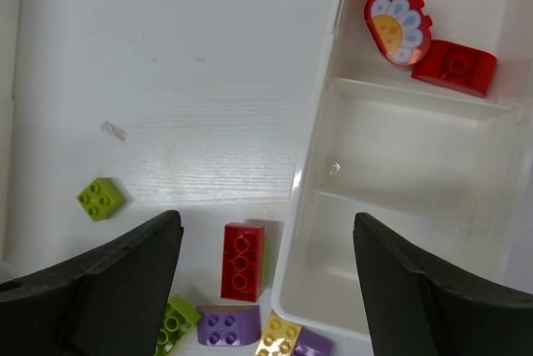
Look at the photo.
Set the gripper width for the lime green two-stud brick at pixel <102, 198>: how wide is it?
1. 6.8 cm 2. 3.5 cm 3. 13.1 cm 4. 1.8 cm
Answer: 2
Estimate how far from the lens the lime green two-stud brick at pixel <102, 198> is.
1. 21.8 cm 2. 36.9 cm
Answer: 2
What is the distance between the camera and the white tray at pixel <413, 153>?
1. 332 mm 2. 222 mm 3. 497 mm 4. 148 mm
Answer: 1
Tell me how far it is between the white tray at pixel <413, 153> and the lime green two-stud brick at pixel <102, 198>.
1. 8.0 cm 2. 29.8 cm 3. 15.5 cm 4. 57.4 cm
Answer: 2
